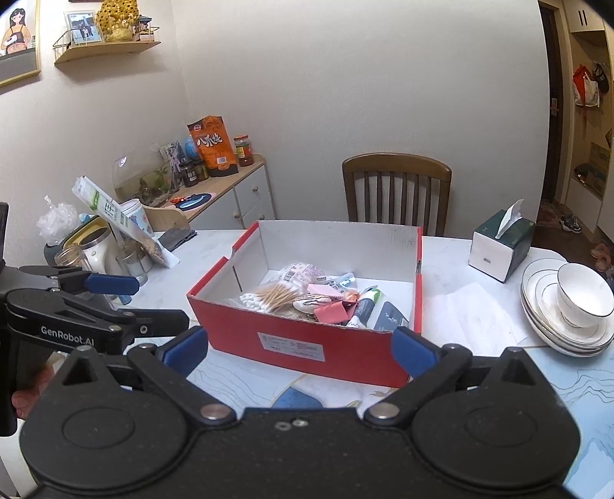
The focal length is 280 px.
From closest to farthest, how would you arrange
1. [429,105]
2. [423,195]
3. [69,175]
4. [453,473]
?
[453,473] < [69,175] < [429,105] < [423,195]

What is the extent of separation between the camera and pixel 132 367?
72mm

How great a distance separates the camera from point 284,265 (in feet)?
1.757

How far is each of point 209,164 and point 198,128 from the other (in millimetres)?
164

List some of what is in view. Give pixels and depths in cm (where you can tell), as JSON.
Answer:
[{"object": "bowl", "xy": [572, 307]}, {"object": "tube", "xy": [365, 305], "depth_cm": 35.2}, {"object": "pink binder clip", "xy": [332, 311], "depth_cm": 34.9}, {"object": "red cardboard box", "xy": [299, 346], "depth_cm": 31.4}, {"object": "tissue box", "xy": [501, 244], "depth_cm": 39.4}, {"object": "sideboard", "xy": [226, 200], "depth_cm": 97.5}]

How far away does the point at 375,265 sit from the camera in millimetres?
465

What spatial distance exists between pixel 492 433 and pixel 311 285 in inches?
15.73

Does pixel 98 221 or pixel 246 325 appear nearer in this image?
pixel 246 325

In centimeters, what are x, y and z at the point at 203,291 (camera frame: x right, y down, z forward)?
(-13.2, 4.0, 37.4)

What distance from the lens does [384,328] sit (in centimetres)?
34.9

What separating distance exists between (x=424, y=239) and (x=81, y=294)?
0.596m

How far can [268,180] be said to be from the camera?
130.4 cm

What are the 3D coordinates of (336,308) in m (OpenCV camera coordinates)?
(0.043, 0.057, 0.344)

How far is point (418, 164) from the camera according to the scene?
0.999 meters

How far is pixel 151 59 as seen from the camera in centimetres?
87.2

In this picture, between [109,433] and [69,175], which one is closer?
[109,433]

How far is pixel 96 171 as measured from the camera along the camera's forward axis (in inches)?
29.62

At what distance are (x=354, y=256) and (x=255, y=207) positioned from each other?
0.796 metres
